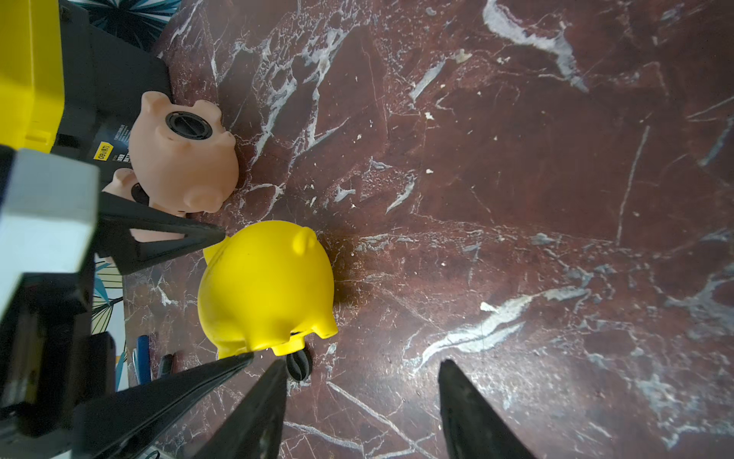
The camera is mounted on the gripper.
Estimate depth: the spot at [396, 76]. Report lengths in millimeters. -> 218
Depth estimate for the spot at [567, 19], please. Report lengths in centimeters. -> 15.7
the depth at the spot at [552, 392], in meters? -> 0.160
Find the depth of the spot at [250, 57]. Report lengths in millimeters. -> 329
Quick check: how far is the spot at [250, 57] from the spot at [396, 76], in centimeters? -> 22.0
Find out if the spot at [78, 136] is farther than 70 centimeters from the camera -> no
